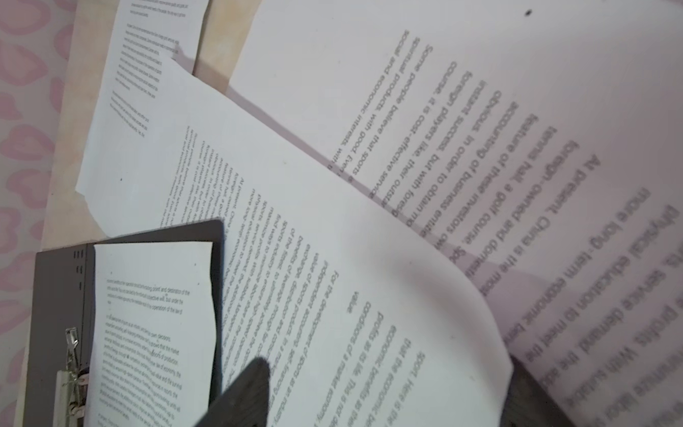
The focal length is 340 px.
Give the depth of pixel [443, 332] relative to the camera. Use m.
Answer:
Seen from the camera, pixel [443, 332] lies at a depth of 0.110 m.
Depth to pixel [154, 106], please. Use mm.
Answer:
The distance from the camera to pixel [154, 106] is 289 mm.
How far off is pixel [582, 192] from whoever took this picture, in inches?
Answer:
In this image, the depth of pixel [582, 192] is roughly 3.3 in.
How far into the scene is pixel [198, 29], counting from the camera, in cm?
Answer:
Pixel [198, 29] appears at a camera distance of 24.0 cm.
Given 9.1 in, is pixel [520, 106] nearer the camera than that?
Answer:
Yes.
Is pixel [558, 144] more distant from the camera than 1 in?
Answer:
Yes.
